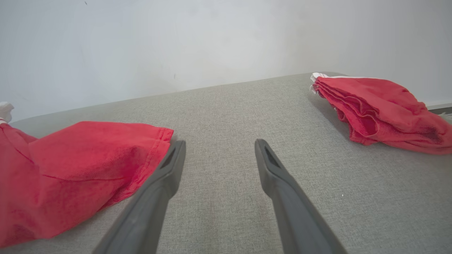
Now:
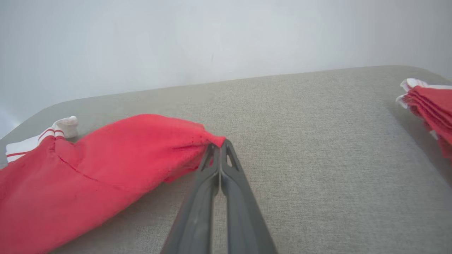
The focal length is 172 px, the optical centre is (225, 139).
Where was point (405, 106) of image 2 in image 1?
[315, 92]
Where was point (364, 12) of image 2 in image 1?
[293, 34]
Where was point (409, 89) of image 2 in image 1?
[315, 79]
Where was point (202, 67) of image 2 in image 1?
[166, 81]
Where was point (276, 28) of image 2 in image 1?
[227, 47]
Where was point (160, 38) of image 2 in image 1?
[125, 57]
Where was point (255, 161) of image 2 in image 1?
[209, 138]
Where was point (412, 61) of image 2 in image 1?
[335, 70]
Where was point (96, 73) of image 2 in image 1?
[59, 91]
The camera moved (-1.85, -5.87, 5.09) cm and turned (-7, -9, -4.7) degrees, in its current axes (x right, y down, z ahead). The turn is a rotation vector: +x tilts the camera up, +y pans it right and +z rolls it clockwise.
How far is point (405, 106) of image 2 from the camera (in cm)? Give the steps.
Match in image 1: (315, 92)
Lens distortion: too large to triangulate
Depth ≈ 20.2 cm
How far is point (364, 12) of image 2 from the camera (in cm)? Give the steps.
Match in image 1: (293, 34)
Lens distortion: too large to triangulate
Depth ≈ 39.3 cm
